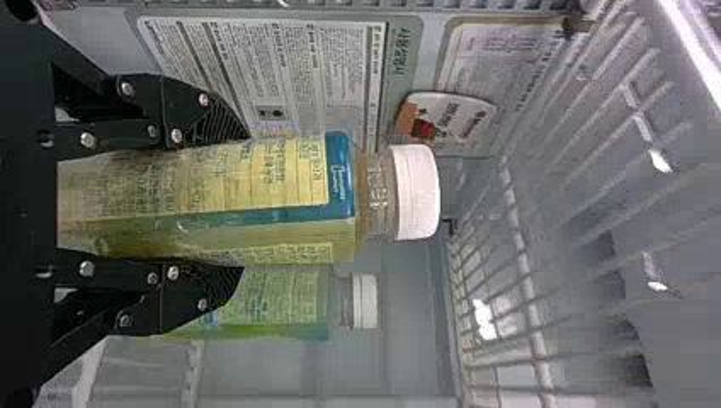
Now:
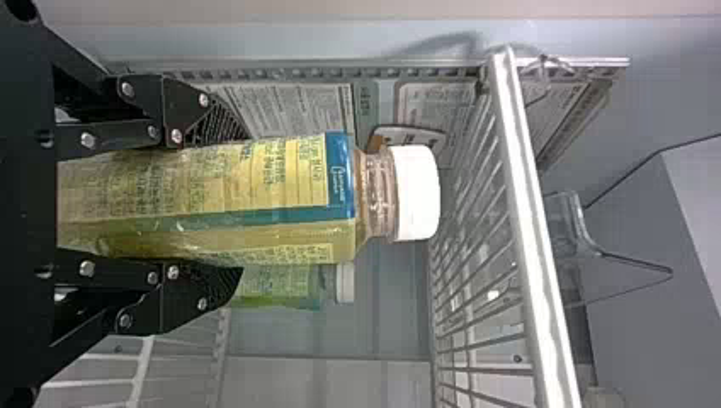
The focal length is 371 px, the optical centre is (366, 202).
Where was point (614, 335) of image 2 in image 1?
[684, 361]
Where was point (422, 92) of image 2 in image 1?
[480, 39]
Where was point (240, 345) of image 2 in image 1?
[215, 386]
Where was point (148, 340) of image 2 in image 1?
[80, 395]
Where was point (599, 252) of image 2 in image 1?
out of view
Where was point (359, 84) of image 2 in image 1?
[398, 23]
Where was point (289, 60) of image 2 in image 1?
out of view
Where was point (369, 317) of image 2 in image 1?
[378, 343]
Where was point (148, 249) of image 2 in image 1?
moved
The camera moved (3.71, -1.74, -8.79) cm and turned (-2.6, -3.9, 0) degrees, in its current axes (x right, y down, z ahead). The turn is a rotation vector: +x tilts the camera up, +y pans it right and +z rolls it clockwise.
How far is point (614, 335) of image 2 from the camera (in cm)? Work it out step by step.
In image 1: (684, 361)
Lens distortion: small
Corrected for the turn = (684, 361) rotated by (2.6, 3.9, 0) degrees = (724, 351)
Shift in x = 724 − 614 = 110 px
Pixels from centre = 724 − 366 = 358 px
Depth = (focal length × move right − pixels from centre × move ahead) / shift = (371 × 3.71 − 358 × (-8.79)) / 110 = (1376.41 − (-3146.82)) / 110 = 4523.23 / 110 = 41.1 cm
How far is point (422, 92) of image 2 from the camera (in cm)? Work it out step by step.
In image 1: (480, 39)
Lens distortion: small
Corrected for the turn = (480, 39) rotated by (2.6, 3.9, 0) degrees = (511, 14)
Shift in x = 511 − 422 = 89 px
Pixels from centre = 511 − 366 = 145 px
Depth = (focal length × move right − pixels from centre × move ahead) / shift = (371 × 3.71 − 145 × (-8.79)) / 89 = (1376.41 − (-1274.55)) / 89 = 2650.96 / 89 = 29.8 cm
